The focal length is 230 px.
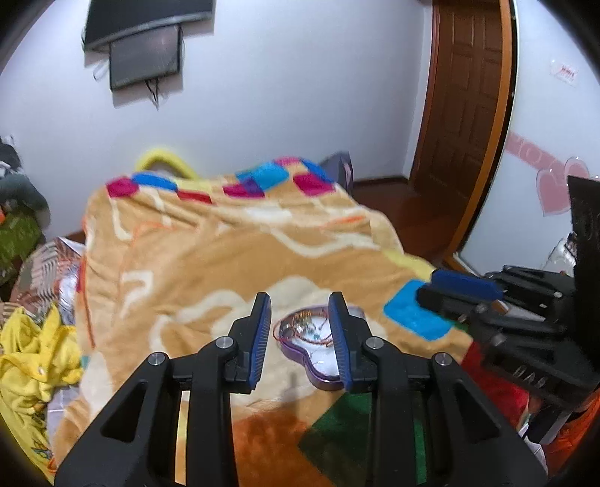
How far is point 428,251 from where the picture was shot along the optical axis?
129.9 centimetres

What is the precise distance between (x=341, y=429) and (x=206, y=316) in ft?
0.671

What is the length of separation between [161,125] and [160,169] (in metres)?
0.256

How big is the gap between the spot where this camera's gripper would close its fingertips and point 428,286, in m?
0.083

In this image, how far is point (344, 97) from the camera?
1.330 metres

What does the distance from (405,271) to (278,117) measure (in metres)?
1.246

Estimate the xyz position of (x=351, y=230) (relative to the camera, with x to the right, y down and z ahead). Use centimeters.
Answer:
(11.1, -2.4, 50.2)

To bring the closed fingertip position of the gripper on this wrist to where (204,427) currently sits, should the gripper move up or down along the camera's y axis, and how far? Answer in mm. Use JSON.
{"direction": "down", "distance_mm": 16}

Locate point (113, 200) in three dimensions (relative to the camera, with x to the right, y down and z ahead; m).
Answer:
(-0.467, -0.102, 0.427)

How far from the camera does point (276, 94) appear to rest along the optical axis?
1152 millimetres

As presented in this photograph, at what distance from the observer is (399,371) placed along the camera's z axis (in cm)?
6.4

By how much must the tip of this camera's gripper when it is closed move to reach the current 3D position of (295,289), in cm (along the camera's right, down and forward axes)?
(-0.7, 3.0, 17.8)

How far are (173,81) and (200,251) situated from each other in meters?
1.124

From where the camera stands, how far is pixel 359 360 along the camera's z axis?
0.074 m

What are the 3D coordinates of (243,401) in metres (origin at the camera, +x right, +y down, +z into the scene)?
(-0.057, 0.159, 0.183)

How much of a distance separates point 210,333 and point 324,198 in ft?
1.675

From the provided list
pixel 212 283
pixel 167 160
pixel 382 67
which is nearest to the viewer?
pixel 212 283

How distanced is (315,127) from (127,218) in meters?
1.293

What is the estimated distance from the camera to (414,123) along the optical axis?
66.60 inches

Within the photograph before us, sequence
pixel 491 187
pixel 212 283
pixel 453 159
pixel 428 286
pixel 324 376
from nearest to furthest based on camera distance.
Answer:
pixel 428 286, pixel 324 376, pixel 212 283, pixel 491 187, pixel 453 159

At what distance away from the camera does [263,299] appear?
0.113m

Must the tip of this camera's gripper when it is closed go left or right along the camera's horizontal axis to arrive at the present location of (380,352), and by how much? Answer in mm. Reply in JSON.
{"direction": "right", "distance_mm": 29}

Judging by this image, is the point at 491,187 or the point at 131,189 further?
the point at 491,187

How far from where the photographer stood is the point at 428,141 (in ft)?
5.390

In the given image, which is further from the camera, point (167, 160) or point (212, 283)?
point (167, 160)

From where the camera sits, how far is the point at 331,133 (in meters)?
1.469
